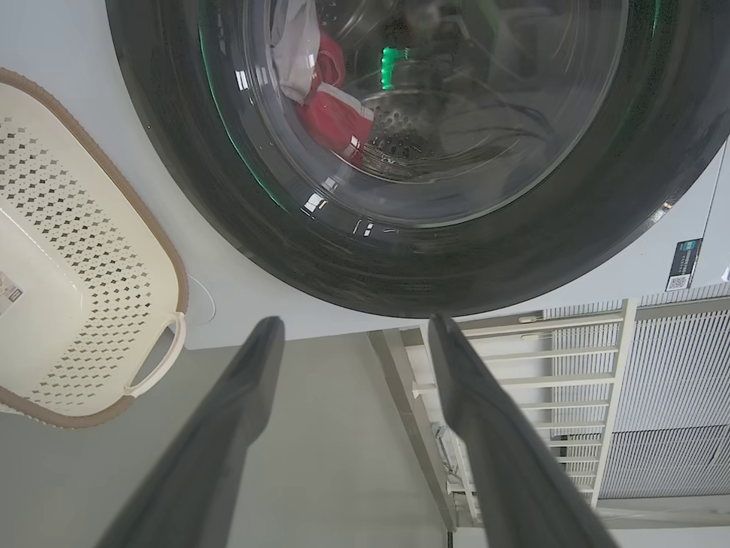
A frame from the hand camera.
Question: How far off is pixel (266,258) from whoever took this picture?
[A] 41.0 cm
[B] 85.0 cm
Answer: A

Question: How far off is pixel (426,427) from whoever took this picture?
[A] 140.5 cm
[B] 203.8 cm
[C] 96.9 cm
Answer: B

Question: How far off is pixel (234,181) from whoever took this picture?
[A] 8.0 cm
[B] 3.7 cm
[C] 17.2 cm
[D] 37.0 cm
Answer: D

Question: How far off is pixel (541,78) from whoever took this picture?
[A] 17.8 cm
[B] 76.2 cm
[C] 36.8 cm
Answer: C

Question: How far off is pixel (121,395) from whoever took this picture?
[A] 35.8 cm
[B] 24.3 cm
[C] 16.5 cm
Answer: A

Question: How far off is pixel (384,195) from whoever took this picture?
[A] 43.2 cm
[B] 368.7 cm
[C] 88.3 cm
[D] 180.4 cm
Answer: A

